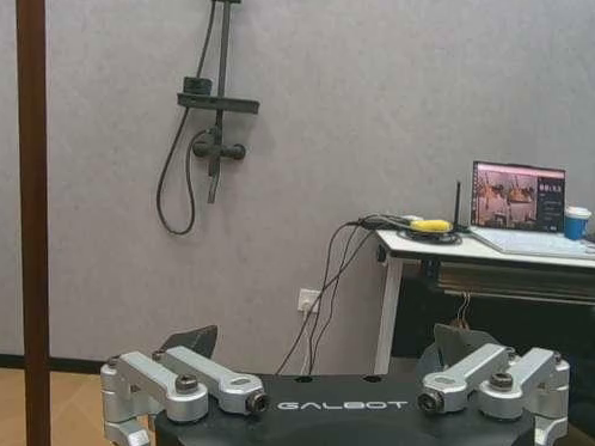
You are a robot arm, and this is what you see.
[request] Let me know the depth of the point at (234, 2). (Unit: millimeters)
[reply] 1630 millimeters
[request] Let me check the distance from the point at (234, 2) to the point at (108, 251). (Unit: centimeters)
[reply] 103.4 centimeters
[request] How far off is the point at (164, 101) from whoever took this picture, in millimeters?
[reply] 1739 millimeters
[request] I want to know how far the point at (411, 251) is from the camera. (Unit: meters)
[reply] 1.313 meters
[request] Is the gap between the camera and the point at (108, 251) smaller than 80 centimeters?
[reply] No
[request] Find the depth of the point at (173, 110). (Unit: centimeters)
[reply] 174.4 centimeters
